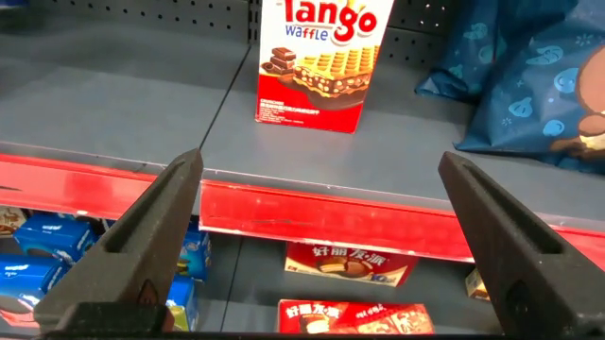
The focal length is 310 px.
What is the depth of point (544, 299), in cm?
6.9
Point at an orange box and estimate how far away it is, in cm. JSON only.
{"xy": [374, 267], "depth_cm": 65.5}
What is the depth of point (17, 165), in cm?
22.9
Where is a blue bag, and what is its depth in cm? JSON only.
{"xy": [539, 121], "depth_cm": 29.3}
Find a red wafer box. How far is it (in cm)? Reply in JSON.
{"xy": [305, 316], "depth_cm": 49.4}
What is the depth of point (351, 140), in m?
0.320
